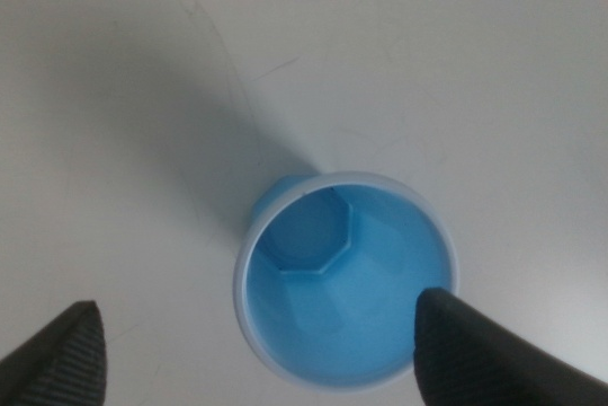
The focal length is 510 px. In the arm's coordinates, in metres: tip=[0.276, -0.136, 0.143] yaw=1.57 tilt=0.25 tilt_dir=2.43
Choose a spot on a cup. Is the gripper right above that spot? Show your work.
Cup: at (338, 283)
Where the gripper would land: (235, 273)
Offset right in the image ≈ 0.048 m
Offset up in the image ≈ -0.020 m
Image right, in the arm's axes = (cos(yaw), sin(yaw)) = (cos(1.57), sin(1.57)) = (0.001, 1.000)
Image up, in the arm's axes = (-sin(yaw), cos(yaw)) = (-1.000, 0.001)
Move = offset right · image right + offset up · image up = 0.048 · (0.001, 1.000) + (-0.020) · (-1.000, 0.001) = (0.020, 0.048) m
Target = tip + move = (0.276, -0.136) + (0.020, 0.048) = (0.296, -0.088) m
Length of the move = √(0.020² + 0.048²) = 0.052 m
Lined up (within 0.02 m)? 0.052 ≥ 0.02, so no
